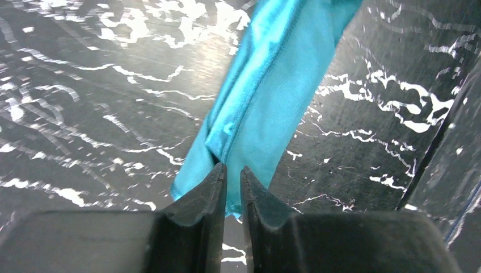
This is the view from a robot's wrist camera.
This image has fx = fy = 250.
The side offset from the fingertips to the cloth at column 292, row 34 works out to 5 centimetres right.
